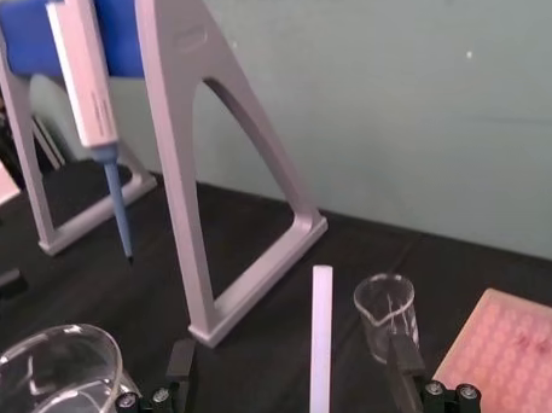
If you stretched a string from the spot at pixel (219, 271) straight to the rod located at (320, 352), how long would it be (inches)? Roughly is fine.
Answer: Roughly 12 in in a straight line.
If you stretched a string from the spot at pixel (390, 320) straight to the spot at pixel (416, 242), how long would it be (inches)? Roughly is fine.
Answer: Roughly 5 in in a straight line.
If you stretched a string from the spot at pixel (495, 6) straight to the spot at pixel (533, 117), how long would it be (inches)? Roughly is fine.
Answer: Roughly 6 in in a straight line.
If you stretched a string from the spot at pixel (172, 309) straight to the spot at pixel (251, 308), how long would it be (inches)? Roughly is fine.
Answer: Roughly 3 in in a straight line.
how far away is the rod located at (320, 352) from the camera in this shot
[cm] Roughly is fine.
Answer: Somewhere near 17 cm.
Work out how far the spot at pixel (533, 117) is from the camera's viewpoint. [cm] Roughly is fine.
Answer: 57 cm from the camera.
